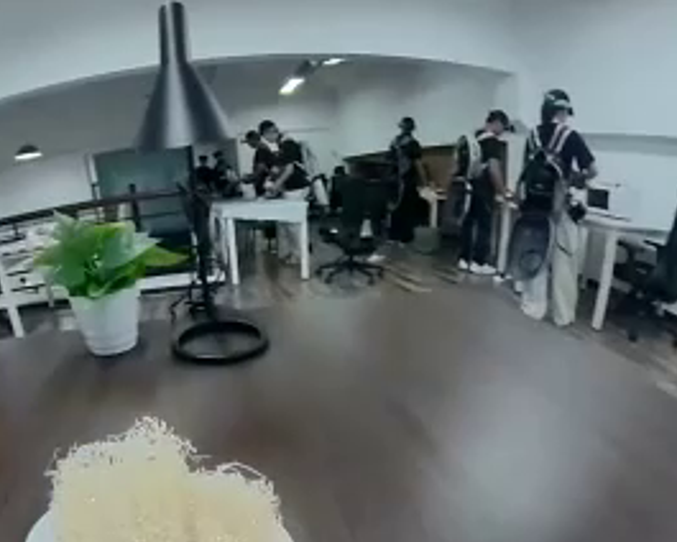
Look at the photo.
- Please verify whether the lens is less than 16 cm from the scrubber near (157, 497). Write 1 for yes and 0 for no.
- 1
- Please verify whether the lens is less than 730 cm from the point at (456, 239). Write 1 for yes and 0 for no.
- 1
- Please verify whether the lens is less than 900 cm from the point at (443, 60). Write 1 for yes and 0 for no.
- 1
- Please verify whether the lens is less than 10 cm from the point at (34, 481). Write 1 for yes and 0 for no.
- 0
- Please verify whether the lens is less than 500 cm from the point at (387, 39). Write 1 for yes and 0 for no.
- 1
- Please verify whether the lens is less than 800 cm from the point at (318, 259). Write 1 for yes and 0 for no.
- 1
